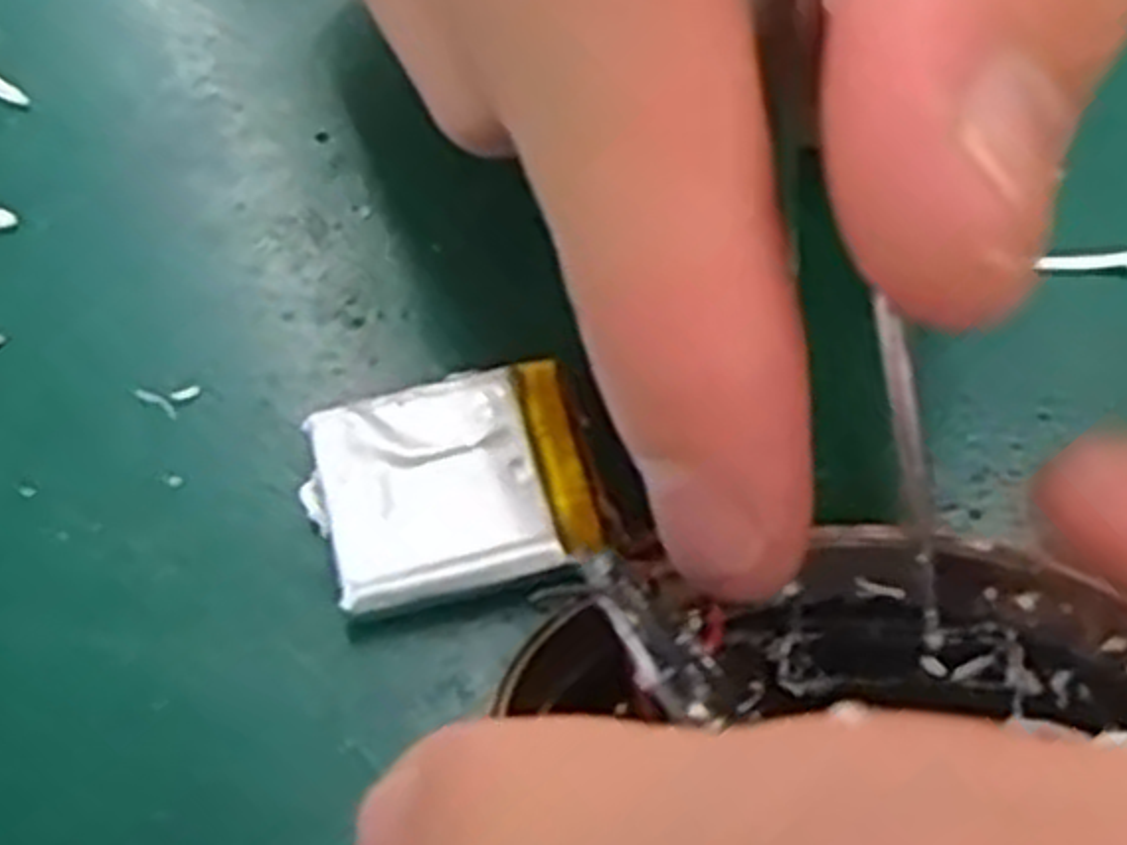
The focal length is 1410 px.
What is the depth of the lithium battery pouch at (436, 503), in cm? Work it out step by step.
Opposite edges: (310, 519), (582, 446)
True span ≈ 2.3 cm
Apparent span = √((582 - 310)² + (519 - 446)²) = 282 px
Depth = focal length · true span / apparent span = 1410 · 2.3 / 282 = 11.5 cm
